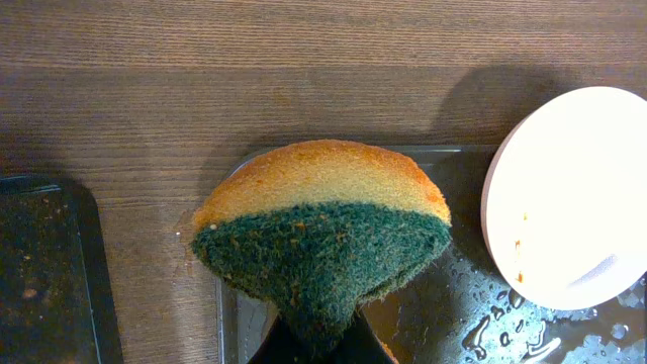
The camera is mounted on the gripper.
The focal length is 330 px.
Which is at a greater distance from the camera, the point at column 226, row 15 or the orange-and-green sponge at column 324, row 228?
point at column 226, row 15
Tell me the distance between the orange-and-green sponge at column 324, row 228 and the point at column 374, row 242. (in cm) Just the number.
1.2
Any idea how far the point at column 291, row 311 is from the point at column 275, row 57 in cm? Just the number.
23.1
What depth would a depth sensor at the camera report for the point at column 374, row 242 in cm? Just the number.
7.1
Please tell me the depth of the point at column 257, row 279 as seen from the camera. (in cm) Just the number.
7.1
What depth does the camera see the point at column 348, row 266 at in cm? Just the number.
6.9
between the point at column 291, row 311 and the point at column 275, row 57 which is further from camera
point at column 275, row 57
